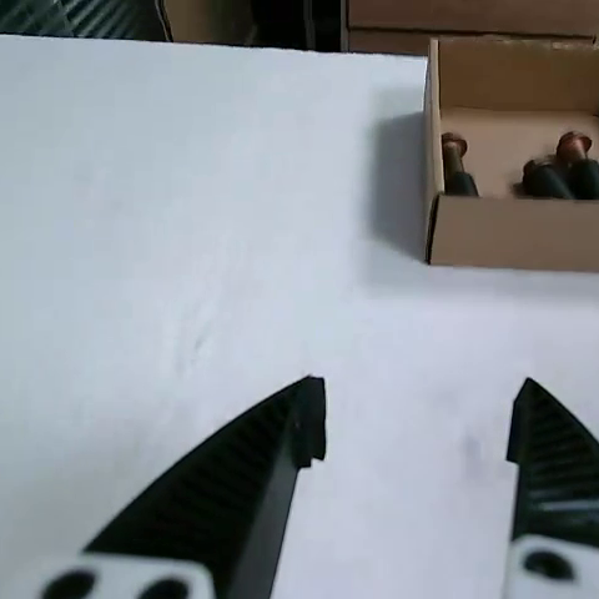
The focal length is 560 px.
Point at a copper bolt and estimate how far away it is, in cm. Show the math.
Position in the image: (573, 149)
Opposite edges: (568, 164), (578, 133)
Size in pixels = sqrt((578 - 568)**2 + (164 - 133)**2) = 33 px
Physical size ~ 2.0 cm
Distance from the camera = focal length * physical size / size in pixels = 560 * 2.0 / 33 = 33.9 cm
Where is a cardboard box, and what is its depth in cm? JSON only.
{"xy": [507, 94], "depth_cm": 36.7}
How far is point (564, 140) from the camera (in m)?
0.335
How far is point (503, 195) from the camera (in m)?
0.312
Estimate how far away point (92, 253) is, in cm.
28.4
